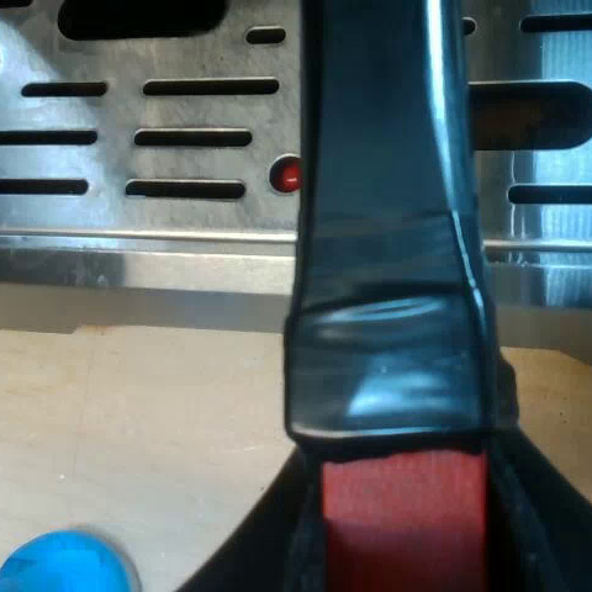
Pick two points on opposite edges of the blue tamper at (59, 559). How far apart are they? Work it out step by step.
Actual span ≈ 4.0 cm
Opposite edges: (5, 559), (132, 559)
Span in pixels = 132 − 5 = 127 px
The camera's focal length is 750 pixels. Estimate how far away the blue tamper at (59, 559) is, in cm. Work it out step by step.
Distance = focal length × actual span ÷ span in pixels = 750 × 4.0 ÷ 127 = 23.6 cm
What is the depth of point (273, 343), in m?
0.259
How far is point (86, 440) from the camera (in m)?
0.265
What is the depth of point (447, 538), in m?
0.091
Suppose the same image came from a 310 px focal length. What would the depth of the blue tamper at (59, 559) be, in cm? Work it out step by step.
Distance = focal length × actual span ÷ span in pixels = 310 × 4.0 ÷ 127 = 9.8 cm
